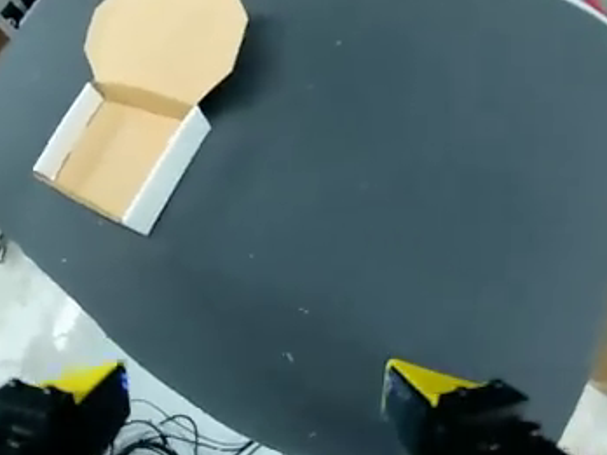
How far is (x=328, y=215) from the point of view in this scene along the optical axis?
343 mm

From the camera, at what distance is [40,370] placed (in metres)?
1.14

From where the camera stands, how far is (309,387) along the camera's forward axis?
0.30m

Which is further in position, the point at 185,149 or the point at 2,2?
the point at 2,2

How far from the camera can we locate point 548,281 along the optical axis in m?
0.29

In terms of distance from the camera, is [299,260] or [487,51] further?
[487,51]

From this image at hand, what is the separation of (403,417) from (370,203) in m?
0.26

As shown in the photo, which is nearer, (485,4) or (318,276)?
(318,276)

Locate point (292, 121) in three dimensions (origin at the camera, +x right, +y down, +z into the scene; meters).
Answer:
(-0.010, -0.113, 0.377)

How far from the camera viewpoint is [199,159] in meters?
0.38

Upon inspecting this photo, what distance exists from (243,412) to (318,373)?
0.08 m

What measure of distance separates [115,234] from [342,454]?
1.087ft

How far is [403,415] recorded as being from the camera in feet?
0.31

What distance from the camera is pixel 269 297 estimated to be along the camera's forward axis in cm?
32.9

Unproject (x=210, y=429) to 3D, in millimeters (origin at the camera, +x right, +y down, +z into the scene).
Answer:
(-248, 578, 902)

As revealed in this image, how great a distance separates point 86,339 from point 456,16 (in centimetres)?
142.0

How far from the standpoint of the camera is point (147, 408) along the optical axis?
0.94m

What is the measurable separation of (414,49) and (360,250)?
24.8cm

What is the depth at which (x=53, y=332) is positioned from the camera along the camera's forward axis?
3.843 feet

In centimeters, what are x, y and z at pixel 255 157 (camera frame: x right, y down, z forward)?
(-4.9, -7.2, 37.2)

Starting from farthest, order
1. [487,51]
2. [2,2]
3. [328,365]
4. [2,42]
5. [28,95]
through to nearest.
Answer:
[2,2], [2,42], [28,95], [487,51], [328,365]

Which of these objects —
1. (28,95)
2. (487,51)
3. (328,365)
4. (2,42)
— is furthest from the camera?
(2,42)

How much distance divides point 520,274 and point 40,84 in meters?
0.76
